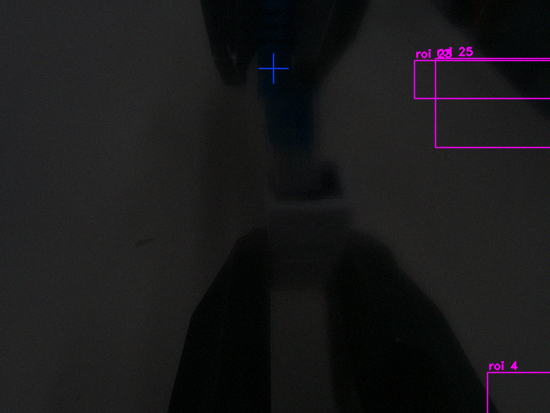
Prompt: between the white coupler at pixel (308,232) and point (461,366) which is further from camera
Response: the white coupler at pixel (308,232)

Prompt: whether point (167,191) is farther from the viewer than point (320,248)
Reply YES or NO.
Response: YES

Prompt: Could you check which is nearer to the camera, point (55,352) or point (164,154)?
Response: point (55,352)

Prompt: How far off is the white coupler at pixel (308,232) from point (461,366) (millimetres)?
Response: 39 mm

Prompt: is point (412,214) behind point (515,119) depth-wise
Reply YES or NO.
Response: NO

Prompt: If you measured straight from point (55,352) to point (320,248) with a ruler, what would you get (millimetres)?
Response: 80 mm

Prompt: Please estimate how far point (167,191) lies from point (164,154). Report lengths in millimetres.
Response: 25 mm

